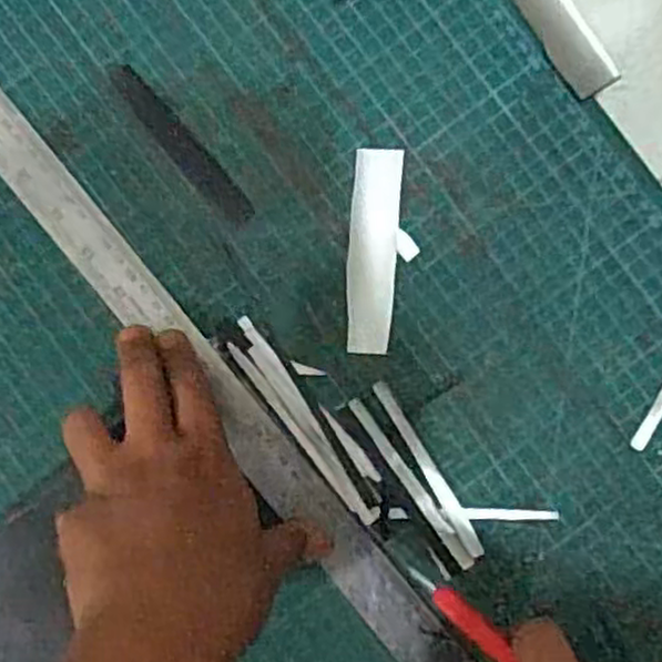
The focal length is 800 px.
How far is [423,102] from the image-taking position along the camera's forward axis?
410 mm

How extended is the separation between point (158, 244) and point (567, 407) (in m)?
0.22

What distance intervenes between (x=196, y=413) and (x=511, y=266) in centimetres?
17.6

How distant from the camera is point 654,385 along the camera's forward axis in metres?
0.42

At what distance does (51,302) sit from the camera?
0.39 metres

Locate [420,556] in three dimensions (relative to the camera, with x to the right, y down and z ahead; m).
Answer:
(0.044, 0.112, 0.409)

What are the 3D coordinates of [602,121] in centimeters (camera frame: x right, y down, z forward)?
(13.6, -10.6, 41.7)

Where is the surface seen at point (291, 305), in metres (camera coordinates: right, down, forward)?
(-0.020, -0.013, 0.405)

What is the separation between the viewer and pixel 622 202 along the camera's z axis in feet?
1.37

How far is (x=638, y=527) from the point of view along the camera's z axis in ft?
1.37

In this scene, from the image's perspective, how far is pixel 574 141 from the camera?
0.41 metres

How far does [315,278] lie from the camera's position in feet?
1.33

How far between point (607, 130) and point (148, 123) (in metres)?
0.23

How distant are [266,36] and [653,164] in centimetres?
20.6

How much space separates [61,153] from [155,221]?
0.191 ft

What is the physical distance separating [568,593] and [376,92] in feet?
0.88

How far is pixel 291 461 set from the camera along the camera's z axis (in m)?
0.40

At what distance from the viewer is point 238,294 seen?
0.40 metres
